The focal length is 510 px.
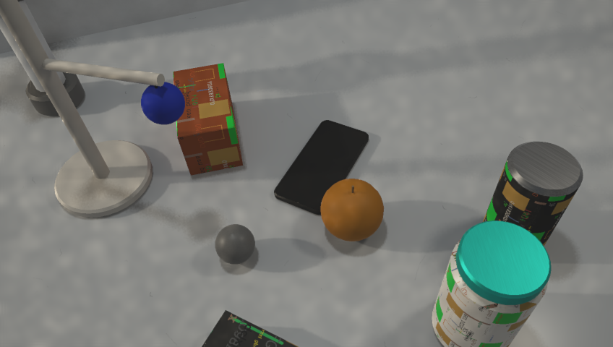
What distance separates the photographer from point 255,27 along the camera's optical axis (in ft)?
2.741

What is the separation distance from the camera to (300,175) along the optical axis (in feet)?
2.028

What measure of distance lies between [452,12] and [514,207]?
0.466 meters

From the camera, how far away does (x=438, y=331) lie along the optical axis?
47.7cm

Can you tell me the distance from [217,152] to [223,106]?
0.056 m

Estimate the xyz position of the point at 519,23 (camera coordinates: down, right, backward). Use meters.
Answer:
(-0.239, 0.339, -0.807)

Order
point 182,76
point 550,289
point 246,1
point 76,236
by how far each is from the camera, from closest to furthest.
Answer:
point 550,289 < point 76,236 < point 182,76 < point 246,1

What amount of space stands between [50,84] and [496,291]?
45.5 centimetres

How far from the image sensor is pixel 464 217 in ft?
1.893

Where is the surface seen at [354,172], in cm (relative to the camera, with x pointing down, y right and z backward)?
(-0.1, 6.0, -62.8)

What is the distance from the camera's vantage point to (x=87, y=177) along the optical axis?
2.051ft

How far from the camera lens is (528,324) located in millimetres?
495

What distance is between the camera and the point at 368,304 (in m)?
0.516

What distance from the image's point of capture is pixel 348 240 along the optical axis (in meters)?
0.542

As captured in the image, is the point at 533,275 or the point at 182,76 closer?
the point at 533,275

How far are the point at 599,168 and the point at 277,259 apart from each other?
15.90 inches

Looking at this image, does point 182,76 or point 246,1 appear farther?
point 246,1
